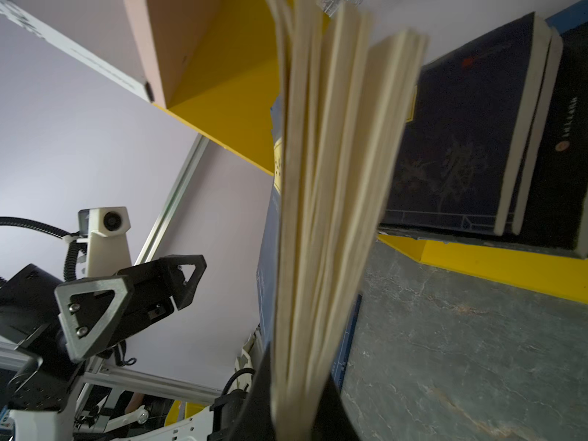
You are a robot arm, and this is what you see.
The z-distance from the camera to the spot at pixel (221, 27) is 10.0 inches.
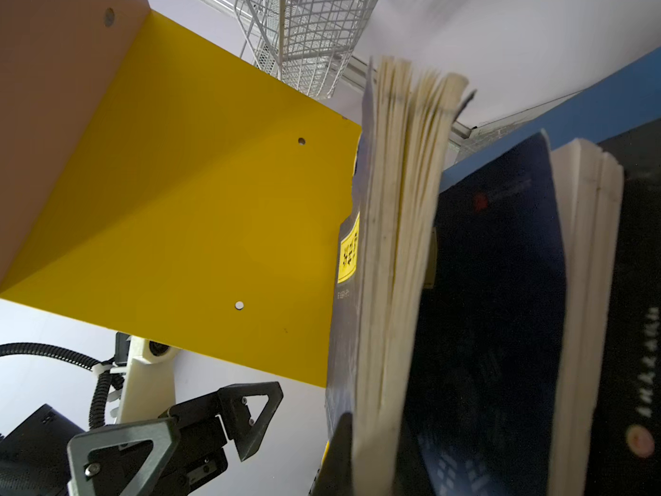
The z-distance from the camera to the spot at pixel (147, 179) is 9.4 inches.
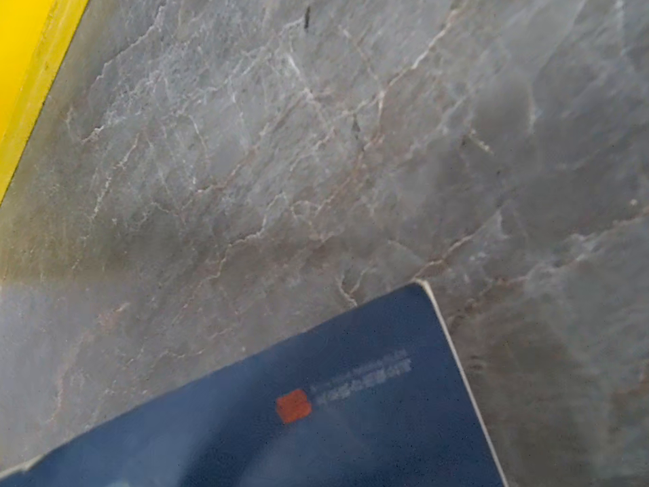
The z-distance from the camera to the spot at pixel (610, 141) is 3.3 inches.
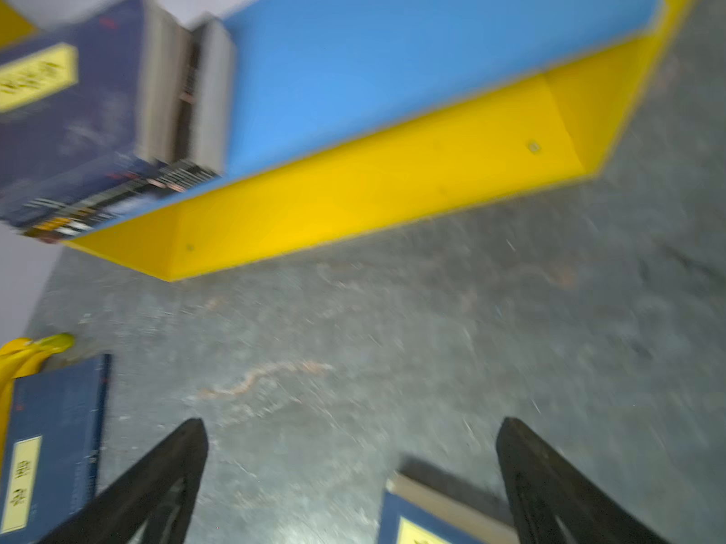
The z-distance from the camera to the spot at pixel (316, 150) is 8.6 inches.
